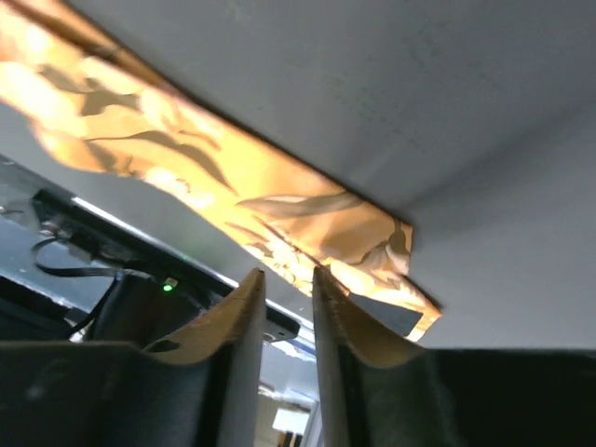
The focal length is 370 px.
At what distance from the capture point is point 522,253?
4.75 inches

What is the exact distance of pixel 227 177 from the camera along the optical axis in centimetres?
13.7

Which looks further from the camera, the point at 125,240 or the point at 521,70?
the point at 125,240

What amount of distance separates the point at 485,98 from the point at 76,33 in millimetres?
111

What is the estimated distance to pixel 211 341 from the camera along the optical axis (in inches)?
3.06

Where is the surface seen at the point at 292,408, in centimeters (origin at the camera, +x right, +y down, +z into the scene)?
(-1.0, 37.1, 74.0)

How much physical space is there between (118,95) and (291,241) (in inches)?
3.41

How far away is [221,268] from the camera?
0.782 ft

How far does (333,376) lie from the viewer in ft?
0.269

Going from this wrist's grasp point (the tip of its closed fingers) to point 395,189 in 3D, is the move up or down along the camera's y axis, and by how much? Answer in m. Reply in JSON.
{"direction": "up", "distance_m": 0.032}

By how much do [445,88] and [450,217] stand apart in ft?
0.159

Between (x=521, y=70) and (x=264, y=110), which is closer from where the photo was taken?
(x=521, y=70)

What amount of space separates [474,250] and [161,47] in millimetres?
120

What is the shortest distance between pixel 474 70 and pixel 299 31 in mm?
40

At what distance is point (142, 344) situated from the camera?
224mm

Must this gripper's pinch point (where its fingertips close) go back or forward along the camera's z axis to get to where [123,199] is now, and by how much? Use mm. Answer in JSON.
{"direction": "forward", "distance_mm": 50}

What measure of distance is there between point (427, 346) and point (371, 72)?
18.8 centimetres

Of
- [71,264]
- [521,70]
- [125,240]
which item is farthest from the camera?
[71,264]

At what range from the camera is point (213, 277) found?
255 millimetres

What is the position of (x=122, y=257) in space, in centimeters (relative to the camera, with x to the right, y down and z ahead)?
(-12.7, 2.2, 26.4)

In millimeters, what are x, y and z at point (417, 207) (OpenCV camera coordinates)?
(39, -6, 120)

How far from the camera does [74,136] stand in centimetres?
13.0

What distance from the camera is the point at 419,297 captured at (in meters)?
0.165

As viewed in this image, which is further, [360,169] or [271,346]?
[271,346]

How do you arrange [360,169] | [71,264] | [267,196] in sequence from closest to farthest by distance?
[360,169] → [267,196] → [71,264]

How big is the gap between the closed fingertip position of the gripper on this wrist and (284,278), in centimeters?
6.7

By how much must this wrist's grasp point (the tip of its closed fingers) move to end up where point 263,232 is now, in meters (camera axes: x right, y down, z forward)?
(-0.012, -0.018, 0.015)
